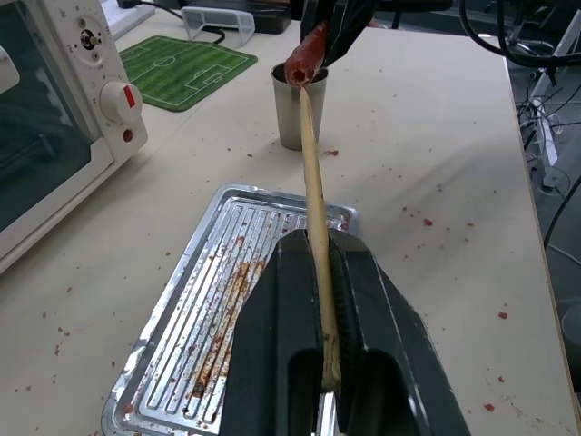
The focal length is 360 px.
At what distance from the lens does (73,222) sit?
0.341 m

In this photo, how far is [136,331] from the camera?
0.262 meters

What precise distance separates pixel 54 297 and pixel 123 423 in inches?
5.00

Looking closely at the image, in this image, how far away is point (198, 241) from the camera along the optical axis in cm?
31.3

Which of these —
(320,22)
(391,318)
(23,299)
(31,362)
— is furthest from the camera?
(23,299)

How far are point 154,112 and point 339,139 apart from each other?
25.3 centimetres

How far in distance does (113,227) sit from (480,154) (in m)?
0.394

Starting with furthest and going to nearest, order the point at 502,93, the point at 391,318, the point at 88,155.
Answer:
the point at 502,93 > the point at 88,155 > the point at 391,318

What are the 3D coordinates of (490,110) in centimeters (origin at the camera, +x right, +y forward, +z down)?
(27.0, 46.3, -14.5)

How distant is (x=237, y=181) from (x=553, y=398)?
311 millimetres

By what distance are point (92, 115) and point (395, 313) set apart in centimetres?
33.9

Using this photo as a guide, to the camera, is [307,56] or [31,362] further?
[31,362]

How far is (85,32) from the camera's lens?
29.4cm

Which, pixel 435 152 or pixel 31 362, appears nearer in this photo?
pixel 31 362

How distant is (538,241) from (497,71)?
1.168 ft

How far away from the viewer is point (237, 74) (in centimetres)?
55.6

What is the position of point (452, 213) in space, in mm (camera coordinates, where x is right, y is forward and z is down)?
(157, 335, -6)

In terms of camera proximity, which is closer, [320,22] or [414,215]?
[320,22]

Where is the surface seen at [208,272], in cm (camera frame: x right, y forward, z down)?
(-6.4, 29.3, 4.3)

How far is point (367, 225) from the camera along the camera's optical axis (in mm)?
328

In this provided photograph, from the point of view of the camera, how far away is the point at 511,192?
0.353 m

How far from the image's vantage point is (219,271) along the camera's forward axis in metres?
0.295

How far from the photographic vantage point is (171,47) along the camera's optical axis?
63.0 centimetres
